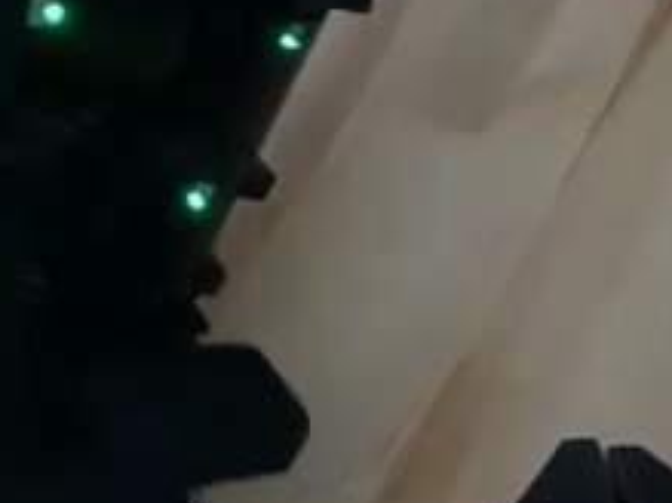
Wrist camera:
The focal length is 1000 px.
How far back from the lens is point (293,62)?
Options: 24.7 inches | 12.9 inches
12.9 inches
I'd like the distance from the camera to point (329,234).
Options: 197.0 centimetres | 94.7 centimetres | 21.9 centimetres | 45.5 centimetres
45.5 centimetres
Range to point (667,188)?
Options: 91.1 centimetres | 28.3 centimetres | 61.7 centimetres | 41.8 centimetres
41.8 centimetres
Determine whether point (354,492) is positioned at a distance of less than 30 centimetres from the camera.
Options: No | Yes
No
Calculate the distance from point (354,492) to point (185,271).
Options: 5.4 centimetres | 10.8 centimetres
10.8 centimetres
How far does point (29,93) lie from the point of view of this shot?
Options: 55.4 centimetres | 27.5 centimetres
27.5 centimetres
